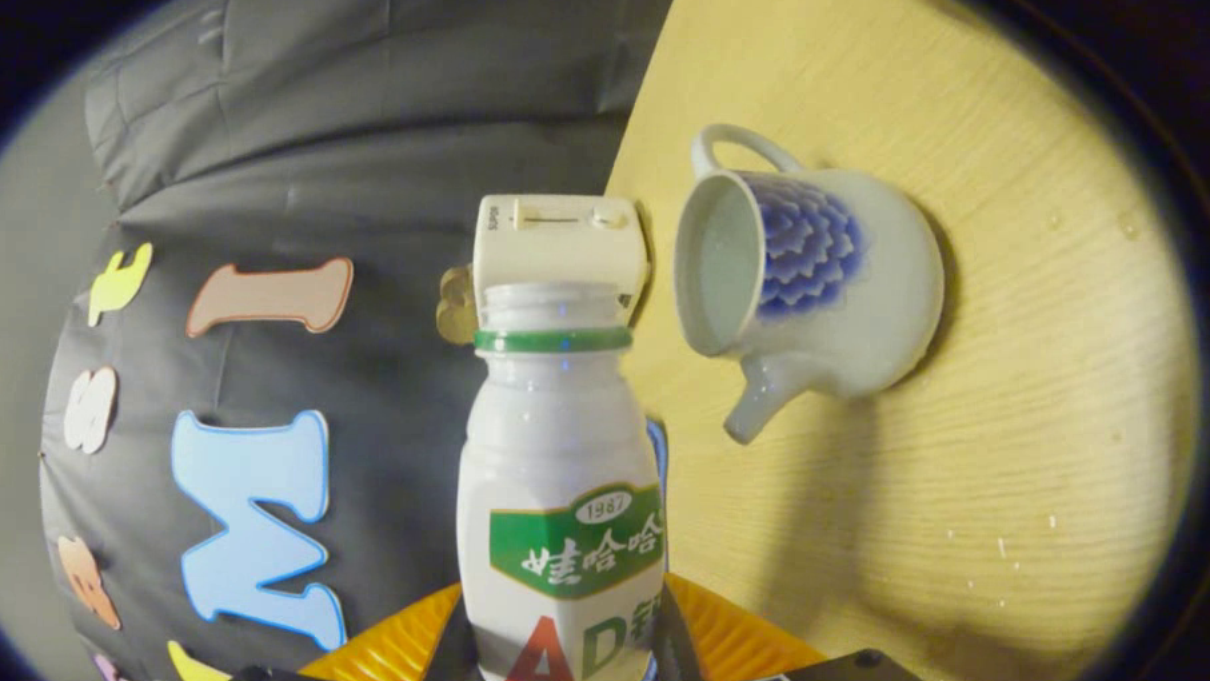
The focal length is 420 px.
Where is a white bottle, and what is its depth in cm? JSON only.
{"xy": [558, 506], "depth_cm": 8.5}
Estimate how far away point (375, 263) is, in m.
0.583
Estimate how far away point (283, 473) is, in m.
0.468
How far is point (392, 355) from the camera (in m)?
0.536
